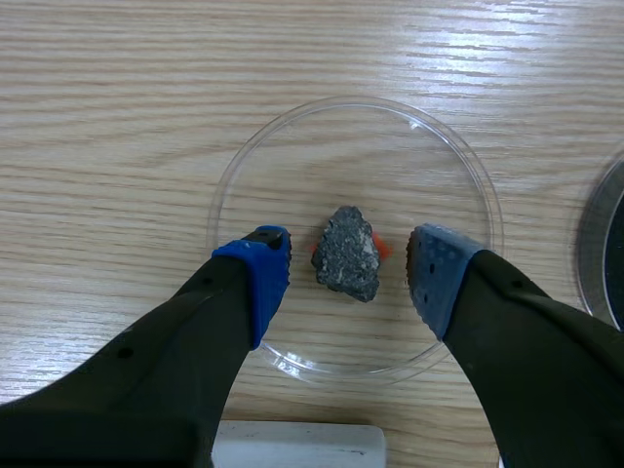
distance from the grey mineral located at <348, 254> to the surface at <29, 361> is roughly 12.2 centimeters
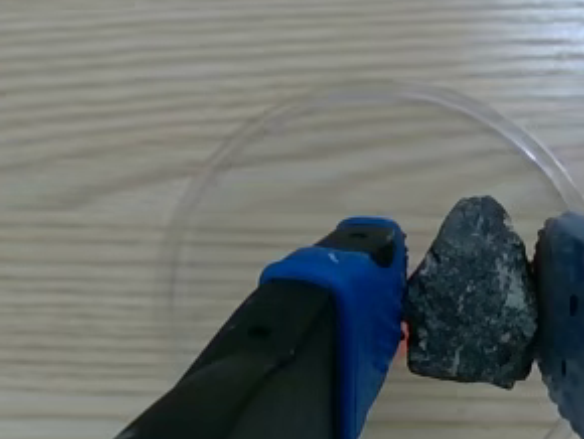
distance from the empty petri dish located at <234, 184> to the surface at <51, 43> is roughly 5.1 centimeters
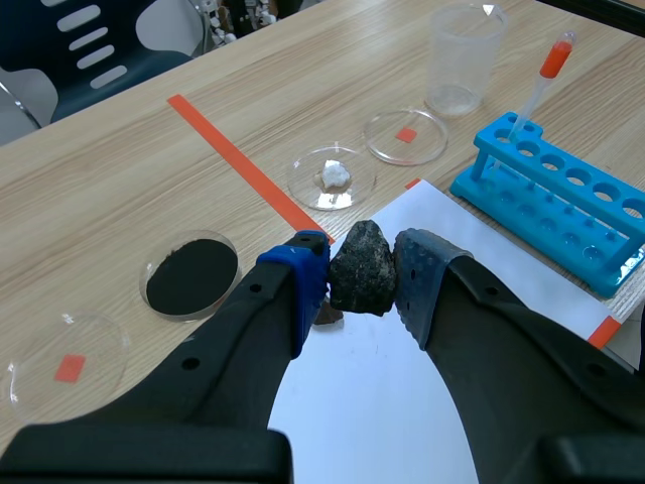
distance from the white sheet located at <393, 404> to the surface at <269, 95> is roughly 39.5 centimeters
